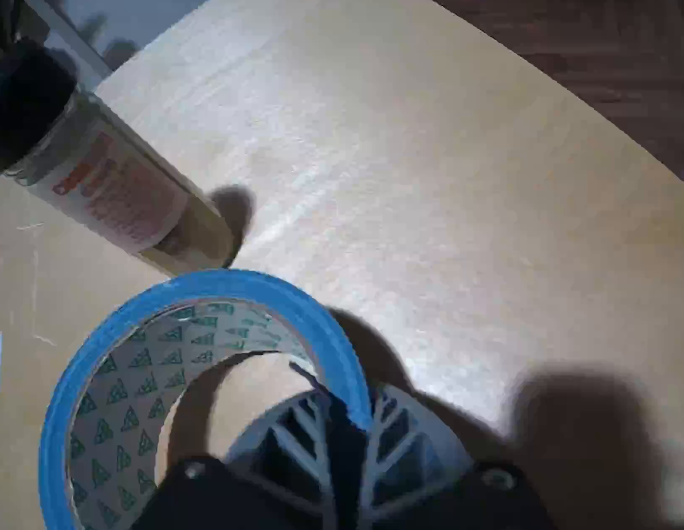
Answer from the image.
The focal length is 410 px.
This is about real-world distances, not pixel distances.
(1) How far are the spot at pixel (83, 275) and the spot at pixel (544, 117) from each other?
Solution: About 26.3 centimeters
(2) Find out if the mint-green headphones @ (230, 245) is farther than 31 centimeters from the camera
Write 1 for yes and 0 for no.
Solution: The camera can't see the mint-green headphones from here.
(3) What depth would a depth sensor at the camera report for the spot at pixel (679, 403)?
Solution: About 10.7 centimeters
(4) Does this frame include the table? Write 1 for yes and 0 for no.
Solution: 1
